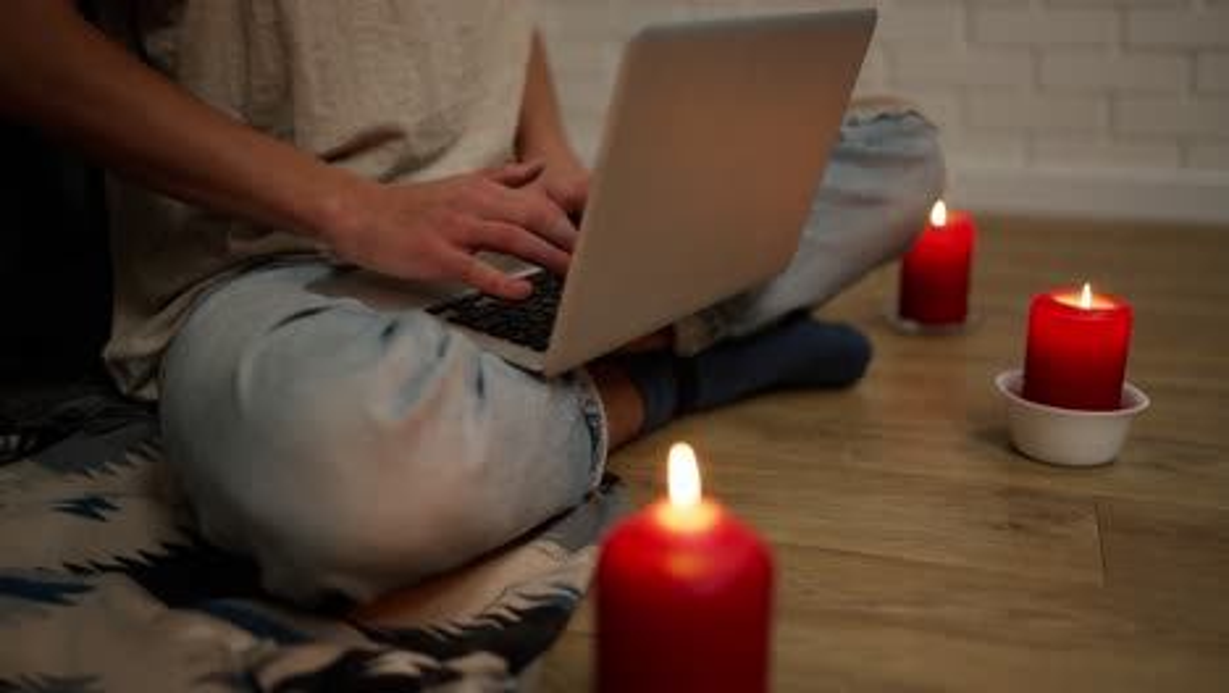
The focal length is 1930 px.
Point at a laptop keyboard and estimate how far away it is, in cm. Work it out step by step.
Position in the image: (510, 313)
Edges: (429, 311), (558, 308)
Span in pixels = √((558 - 429)² + (311 - 308)²) = 129 px
True span ≈ 8.3 cm
Distance = focal length · true span / span in pixels = 1930 · 8.3 / 129 = 124.2 cm
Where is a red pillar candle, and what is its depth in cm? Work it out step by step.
Position in the image: (1078, 350)
Edges: (1067, 408), (1085, 284)
Span in pixels = √((1085 - 1067)² + (408 - 284)²) = 125 px
True span ≈ 8.4 cm
Distance = focal length · true span / span in pixels = 1930 · 8.4 / 125 = 129.7 cm
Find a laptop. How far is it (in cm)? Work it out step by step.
Position in the image: (673, 187)
Edges: (489, 350), (873, 14)
Span in pixels = √((873 - 489)² + (350 - 14)²) = 510 px
True span ≈ 30.6 cm
Distance = focal length · true span / span in pixels = 1930 · 30.6 / 510 = 115.8 cm
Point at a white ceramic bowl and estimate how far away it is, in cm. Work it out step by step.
Position in the image: (1067, 426)
Edges: (1009, 418), (1125, 434)
Span in pixels = √((1125 - 1009)² + (434 - 418)²) = 117 px
True span ≈ 8.0 cm
Distance = focal length · true span / span in pixels = 1930 · 8.0 / 117 = 132.0 cm
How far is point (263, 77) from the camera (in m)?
1.260
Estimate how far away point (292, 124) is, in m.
1.273
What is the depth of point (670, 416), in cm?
141.6
